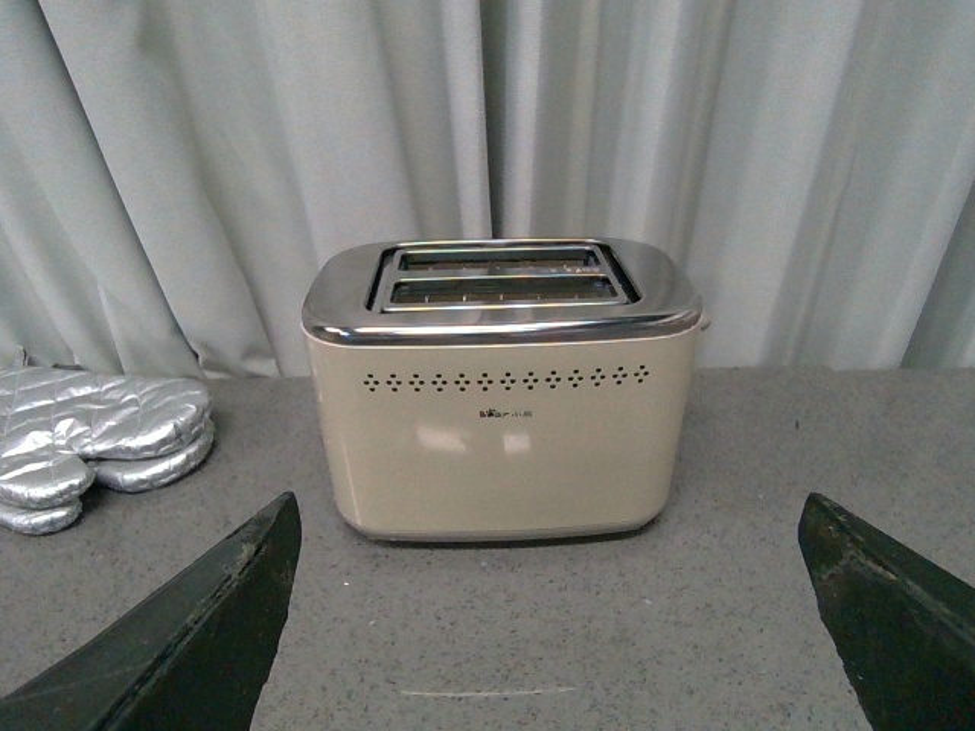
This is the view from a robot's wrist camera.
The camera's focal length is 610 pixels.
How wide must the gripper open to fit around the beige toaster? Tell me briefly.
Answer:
I'd put it at 231 mm.
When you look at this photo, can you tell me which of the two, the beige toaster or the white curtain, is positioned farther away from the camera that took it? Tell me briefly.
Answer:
Probably the white curtain.
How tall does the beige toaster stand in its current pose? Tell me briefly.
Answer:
It's 185 mm tall.
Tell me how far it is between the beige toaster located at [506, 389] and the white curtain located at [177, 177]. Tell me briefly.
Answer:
Roughly 372 mm.
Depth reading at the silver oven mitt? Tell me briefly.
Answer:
Roughly 496 mm from the viewpoint.
